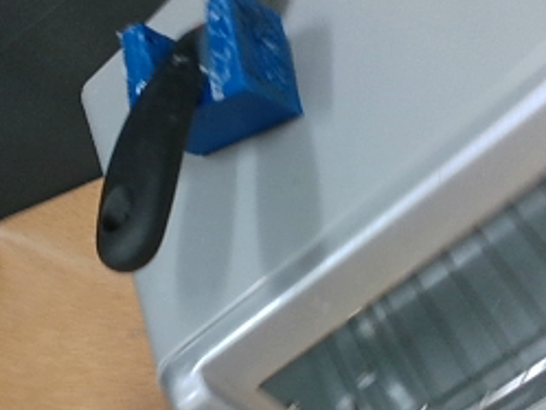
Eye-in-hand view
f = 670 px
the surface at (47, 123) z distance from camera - 67.5 centimetres
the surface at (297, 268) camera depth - 22.7 centimetres
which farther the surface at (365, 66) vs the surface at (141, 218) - the surface at (365, 66)
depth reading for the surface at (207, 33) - 22.7 centimetres
